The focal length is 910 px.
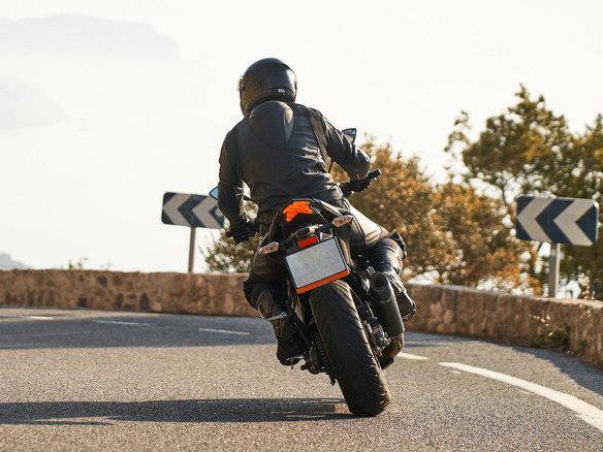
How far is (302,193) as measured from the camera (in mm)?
4714

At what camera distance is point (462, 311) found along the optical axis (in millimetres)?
11248

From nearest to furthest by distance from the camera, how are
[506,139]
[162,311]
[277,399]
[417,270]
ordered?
[277,399] → [162,311] → [417,270] → [506,139]

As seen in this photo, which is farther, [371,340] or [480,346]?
[480,346]

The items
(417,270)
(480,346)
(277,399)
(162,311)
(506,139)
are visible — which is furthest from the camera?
(506,139)

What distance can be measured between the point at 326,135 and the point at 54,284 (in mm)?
11257

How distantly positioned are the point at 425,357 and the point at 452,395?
2.44 meters

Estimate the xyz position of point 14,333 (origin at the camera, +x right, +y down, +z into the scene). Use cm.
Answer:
(-286, 108, 900)

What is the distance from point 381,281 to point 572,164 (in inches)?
1810

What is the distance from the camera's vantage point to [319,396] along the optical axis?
534 cm

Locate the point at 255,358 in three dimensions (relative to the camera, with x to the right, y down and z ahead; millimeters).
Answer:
(-374, 1078, 7402)

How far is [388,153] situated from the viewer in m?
41.0

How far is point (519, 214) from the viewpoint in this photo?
10.6 m

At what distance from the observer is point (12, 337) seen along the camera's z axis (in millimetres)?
8527

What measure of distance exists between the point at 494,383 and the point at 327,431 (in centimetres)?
238

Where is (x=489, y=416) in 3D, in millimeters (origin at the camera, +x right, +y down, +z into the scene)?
(977, 988, 4768)

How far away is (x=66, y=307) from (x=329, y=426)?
11.5 metres

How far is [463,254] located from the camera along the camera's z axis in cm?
4600

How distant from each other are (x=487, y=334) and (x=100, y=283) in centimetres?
687

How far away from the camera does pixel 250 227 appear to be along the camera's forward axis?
5.19m

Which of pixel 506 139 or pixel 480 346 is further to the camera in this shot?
pixel 506 139

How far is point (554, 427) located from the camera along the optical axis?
14.8 feet
